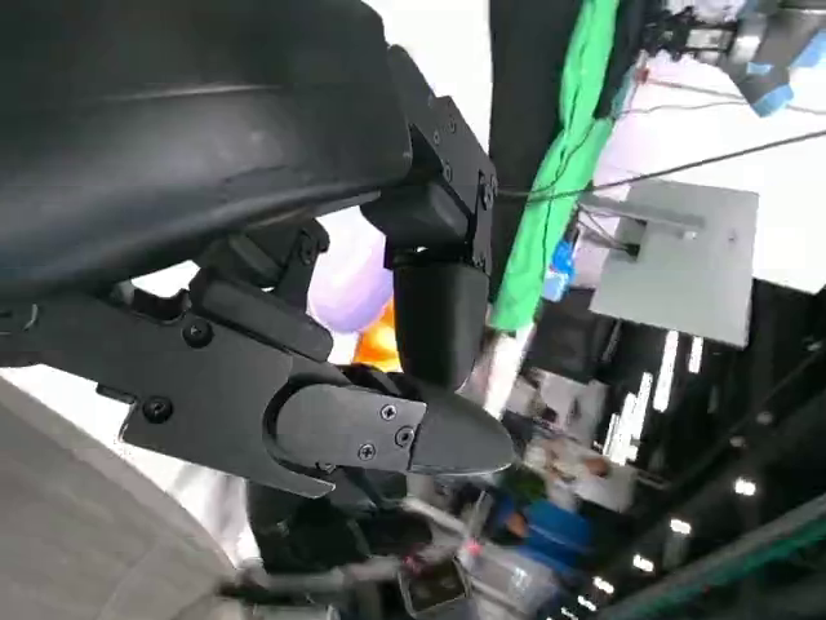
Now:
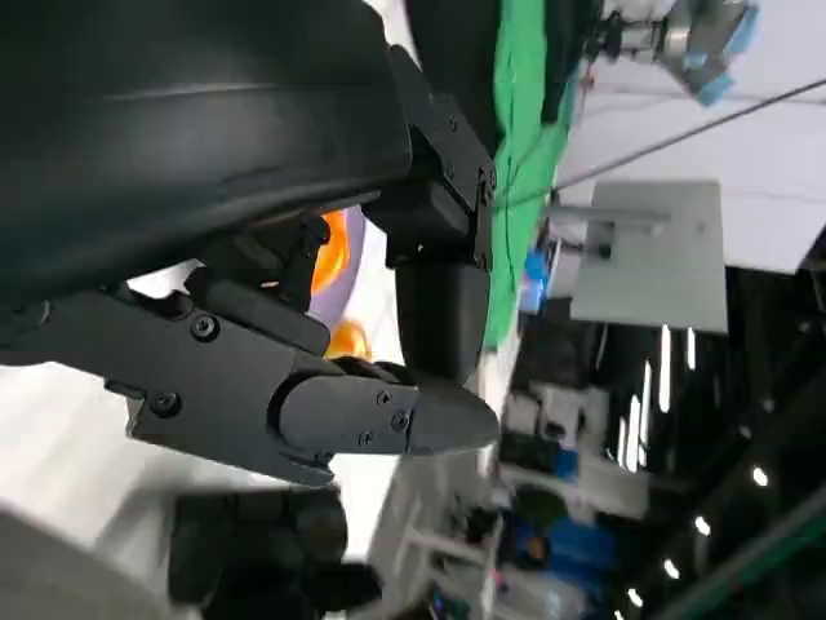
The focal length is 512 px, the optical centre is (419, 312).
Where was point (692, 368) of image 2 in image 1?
[695, 373]
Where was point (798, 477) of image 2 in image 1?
[784, 492]
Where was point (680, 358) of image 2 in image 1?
[684, 362]
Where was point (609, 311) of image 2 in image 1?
[626, 309]
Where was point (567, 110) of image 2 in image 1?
[618, 103]
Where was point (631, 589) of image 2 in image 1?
[599, 576]
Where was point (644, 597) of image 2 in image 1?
[615, 585]
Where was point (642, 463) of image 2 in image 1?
[630, 458]
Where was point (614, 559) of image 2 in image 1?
[588, 546]
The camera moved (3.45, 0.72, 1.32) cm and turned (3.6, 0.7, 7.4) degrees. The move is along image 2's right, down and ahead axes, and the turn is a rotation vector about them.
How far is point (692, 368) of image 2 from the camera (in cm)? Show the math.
Match in image 1: (695, 373)
Lens distortion: small
Without the rotation = (695, 373) rotated by (-3.6, -0.7, -7.4) degrees = (697, 369)
Parallax in x = 697 - 692 = 5 px, too small to triangulate
Depth by eye ≈ 390.9 cm
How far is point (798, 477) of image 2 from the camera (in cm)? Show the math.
Match in image 1: (784, 492)
Lens distortion: small
Without the rotation = (784, 492) rotated by (-3.6, -0.7, -7.4) degrees = (805, 478)
Parallax in x = 805 - 798 = 7 px, too small to triangulate
Depth by eye ≈ 263.8 cm
